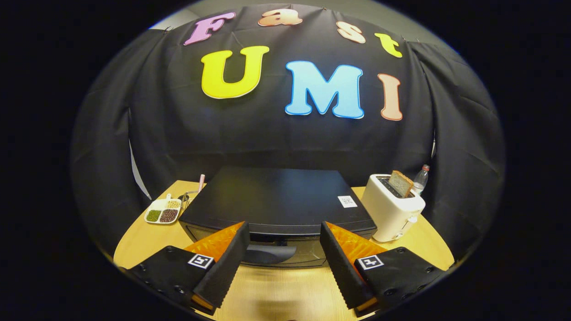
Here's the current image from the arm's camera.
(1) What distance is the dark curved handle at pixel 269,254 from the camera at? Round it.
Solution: 16 centimetres.
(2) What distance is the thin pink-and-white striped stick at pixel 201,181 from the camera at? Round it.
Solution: 41 centimetres.
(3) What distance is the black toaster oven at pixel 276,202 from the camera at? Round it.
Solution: 26 centimetres.
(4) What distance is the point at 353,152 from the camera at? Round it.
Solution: 69 centimetres.
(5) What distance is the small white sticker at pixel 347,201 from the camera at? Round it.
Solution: 26 centimetres.
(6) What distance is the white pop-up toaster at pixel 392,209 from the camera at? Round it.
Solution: 29 centimetres.
